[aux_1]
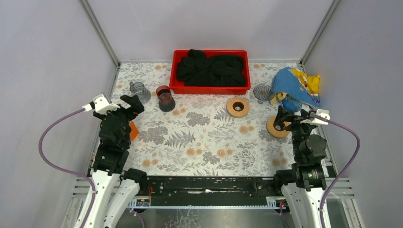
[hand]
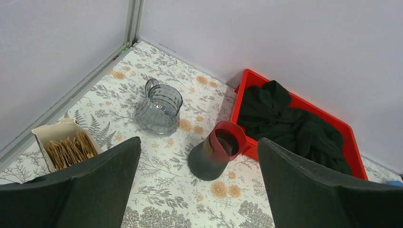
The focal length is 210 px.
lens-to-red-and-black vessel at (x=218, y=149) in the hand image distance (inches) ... 15.0
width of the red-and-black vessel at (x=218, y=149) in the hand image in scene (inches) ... 2.5
